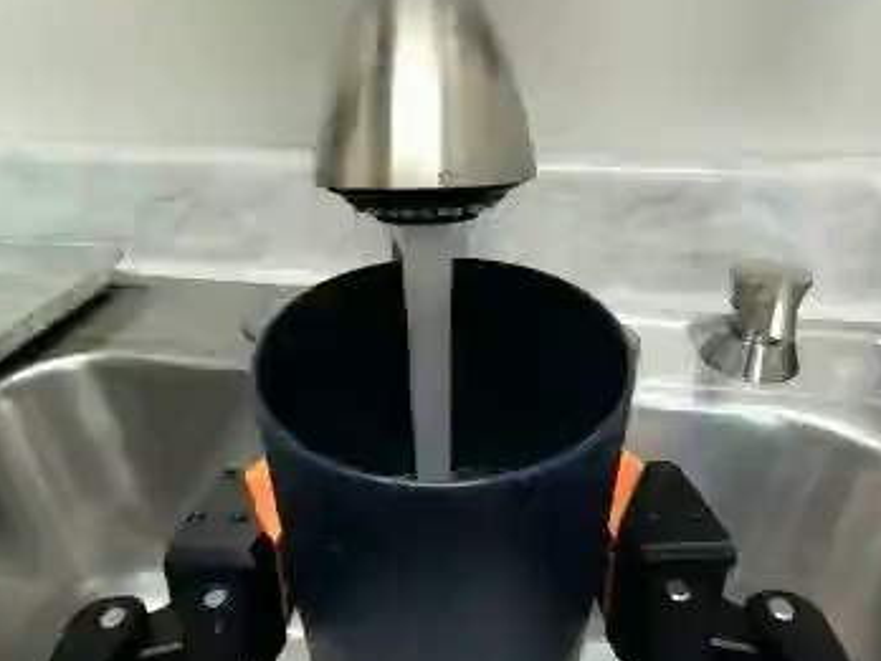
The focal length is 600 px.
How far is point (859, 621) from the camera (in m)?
0.286
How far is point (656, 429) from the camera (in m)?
0.327
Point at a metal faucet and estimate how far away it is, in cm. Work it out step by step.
Position in the image: (753, 348)
Opposite edges: (746, 379), (764, 262)
Apparent size = sqrt((764 - 746)**2 + (379 - 262)**2) = 118 px
True size ~ 6.6 cm
Distance = focal length * true size / apparent size = 600 * 6.6 / 118 = 33.6 cm
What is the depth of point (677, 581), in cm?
11.8
